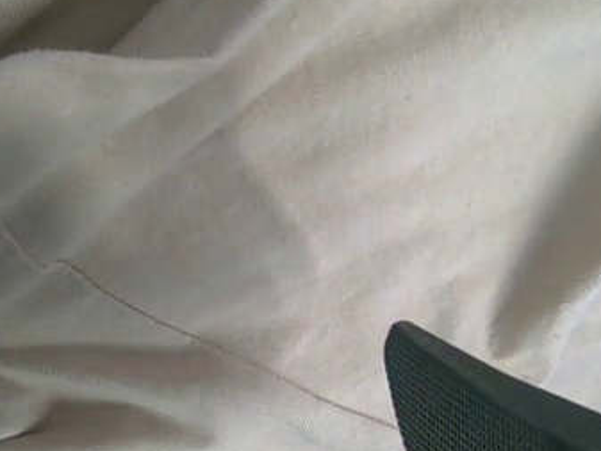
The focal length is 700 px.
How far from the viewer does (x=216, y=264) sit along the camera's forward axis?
0.157 metres

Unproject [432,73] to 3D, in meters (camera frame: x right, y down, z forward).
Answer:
(0.029, -0.034, 0.167)

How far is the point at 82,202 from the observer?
5.27 inches

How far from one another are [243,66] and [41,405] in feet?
0.278

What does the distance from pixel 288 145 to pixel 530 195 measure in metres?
0.078

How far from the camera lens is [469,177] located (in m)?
0.187

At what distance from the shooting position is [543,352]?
0.708ft

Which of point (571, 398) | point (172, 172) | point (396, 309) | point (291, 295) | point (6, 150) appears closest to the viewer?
point (6, 150)

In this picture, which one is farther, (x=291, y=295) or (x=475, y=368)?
(x=291, y=295)

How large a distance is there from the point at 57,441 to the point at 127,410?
17 millimetres

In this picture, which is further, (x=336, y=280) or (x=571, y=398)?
(x=571, y=398)

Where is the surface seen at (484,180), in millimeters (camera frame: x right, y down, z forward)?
(46, -11, 190)

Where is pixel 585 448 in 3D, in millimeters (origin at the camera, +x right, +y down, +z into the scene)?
(33, 26, 86)

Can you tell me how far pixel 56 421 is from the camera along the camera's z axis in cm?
15.0

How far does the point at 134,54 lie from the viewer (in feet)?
0.420

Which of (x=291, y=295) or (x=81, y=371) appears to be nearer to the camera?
(x=81, y=371)

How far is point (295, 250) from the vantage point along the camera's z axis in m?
0.165

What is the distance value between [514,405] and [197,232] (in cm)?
7.6

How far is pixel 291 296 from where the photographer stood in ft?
0.560

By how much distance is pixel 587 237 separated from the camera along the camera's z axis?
0.208m

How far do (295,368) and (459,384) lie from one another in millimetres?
73

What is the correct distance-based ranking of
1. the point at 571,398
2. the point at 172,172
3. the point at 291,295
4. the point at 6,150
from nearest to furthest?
1. the point at 6,150
2. the point at 172,172
3. the point at 291,295
4. the point at 571,398

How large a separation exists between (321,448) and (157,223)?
0.282 ft
